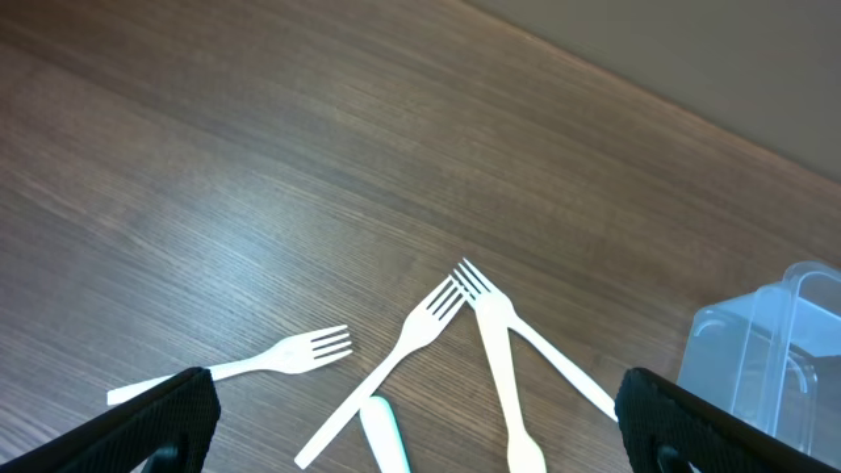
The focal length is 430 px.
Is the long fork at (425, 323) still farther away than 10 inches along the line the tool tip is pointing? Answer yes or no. no
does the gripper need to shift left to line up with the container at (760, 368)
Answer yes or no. no
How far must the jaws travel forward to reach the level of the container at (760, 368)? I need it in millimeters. It's 132 millimeters.
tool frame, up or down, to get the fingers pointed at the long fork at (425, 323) It's down.
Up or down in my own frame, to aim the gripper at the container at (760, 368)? Move down.
